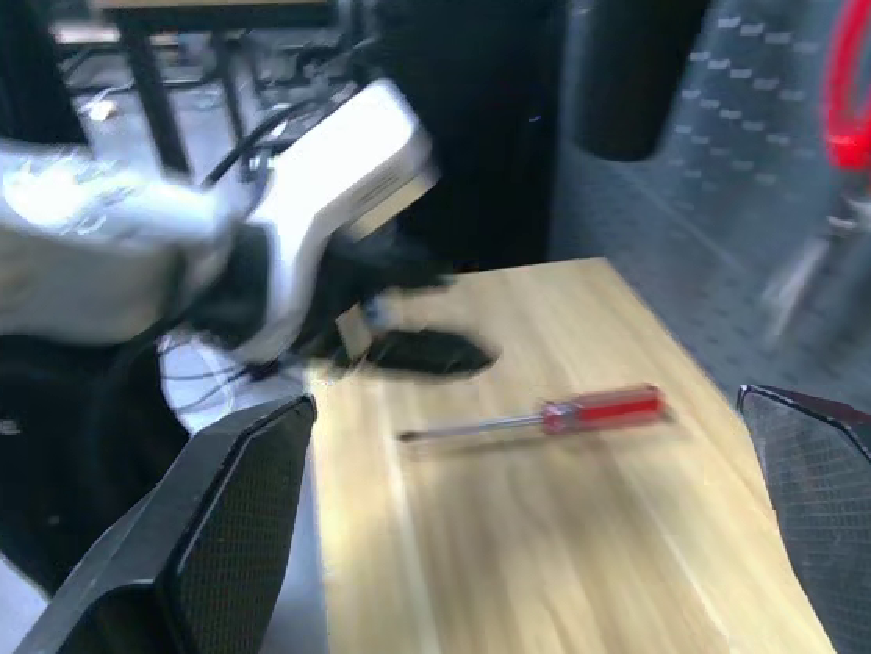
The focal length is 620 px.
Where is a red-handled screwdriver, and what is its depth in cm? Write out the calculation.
Position in the image: (640, 406)
Edges: (403, 442), (663, 401)
Span in pixels = sqrt((663 - 403)^2 + (442 - 401)^2) = 263 px
Real span ≈ 17.2 cm
Depth = focal length * real span / span in pixels = 620 * 17.2 / 263 = 40.5 cm
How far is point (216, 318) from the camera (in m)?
0.22
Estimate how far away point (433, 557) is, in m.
0.33
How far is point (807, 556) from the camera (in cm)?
8.5
